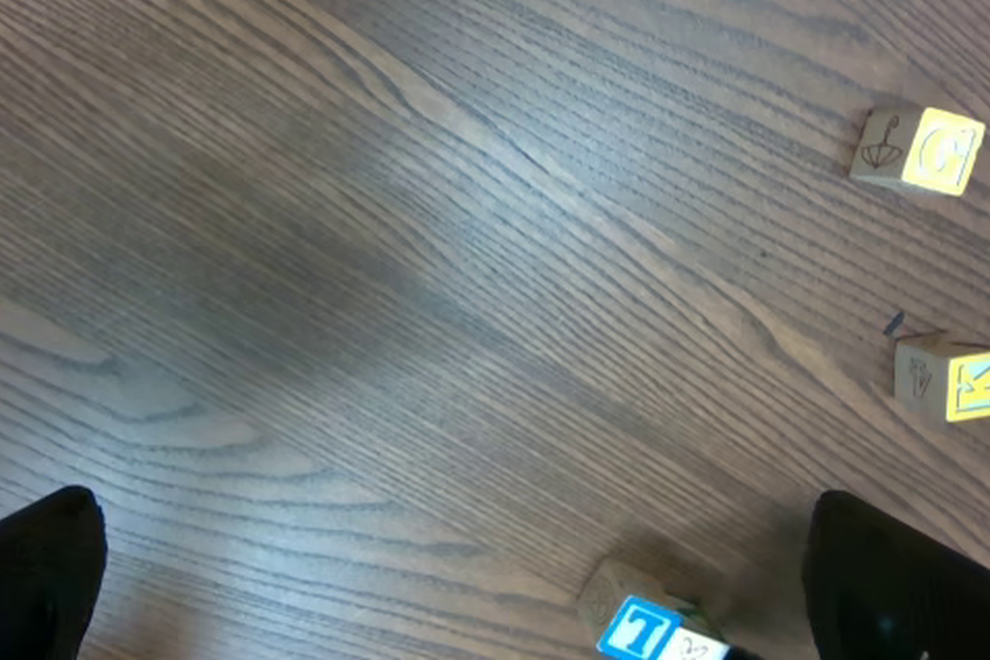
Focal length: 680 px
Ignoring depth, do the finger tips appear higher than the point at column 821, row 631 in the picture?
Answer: yes
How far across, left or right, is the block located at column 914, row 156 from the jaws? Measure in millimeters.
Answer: 188 right
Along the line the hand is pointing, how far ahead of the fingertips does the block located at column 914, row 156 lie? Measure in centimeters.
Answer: 19.4
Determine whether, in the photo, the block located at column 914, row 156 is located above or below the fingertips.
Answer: above
